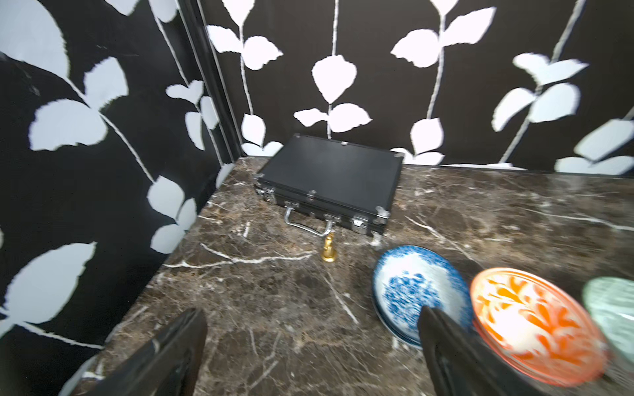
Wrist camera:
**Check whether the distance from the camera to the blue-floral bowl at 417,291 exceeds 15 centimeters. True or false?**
true

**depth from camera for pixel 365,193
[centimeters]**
42.7

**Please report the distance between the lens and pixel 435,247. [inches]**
16.0

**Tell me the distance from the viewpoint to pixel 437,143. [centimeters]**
57.0

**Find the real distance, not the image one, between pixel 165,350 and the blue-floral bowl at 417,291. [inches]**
13.1

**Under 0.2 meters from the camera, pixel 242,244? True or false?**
false

